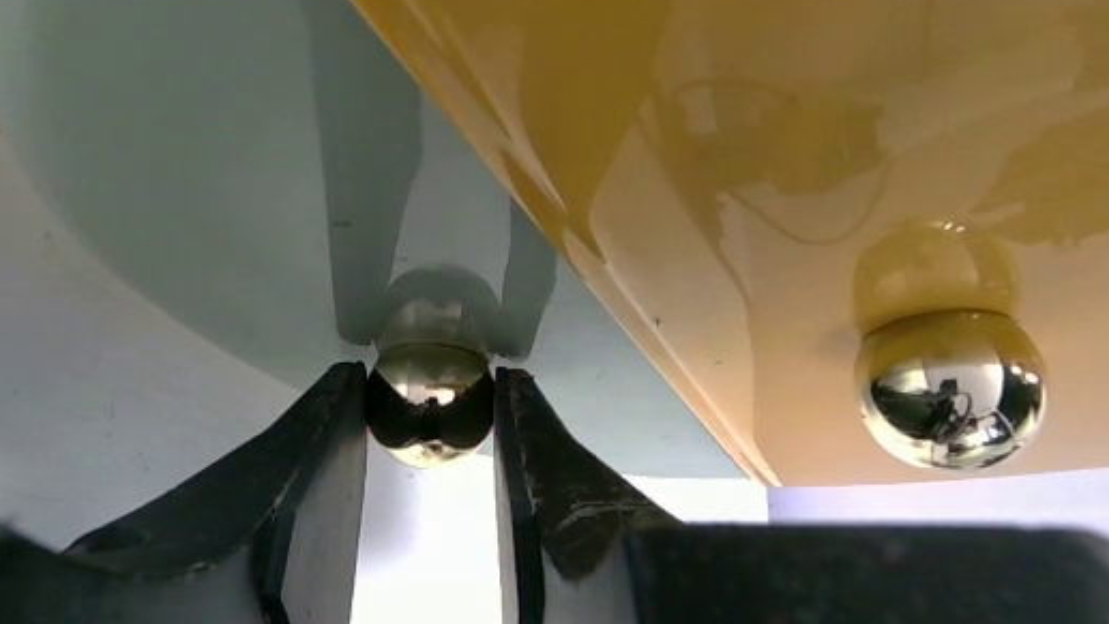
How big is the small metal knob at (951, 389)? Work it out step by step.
Real size ≈ 2.1 cm
Edge pixels: (951, 312), (951, 468)
Size in the image = 468 - 312 = 156 px
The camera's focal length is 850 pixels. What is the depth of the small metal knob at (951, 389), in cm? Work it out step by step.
Distance from the camera = focal length · real size / size in the image = 850 · 2.1 / 156 = 11.4 cm
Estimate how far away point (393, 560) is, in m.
0.235
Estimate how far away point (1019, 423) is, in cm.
10.8
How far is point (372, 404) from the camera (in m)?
0.140
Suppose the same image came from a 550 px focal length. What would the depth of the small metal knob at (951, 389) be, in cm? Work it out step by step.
Distance from the camera = focal length · real size / size in the image = 550 · 2.1 / 156 = 7.4 cm
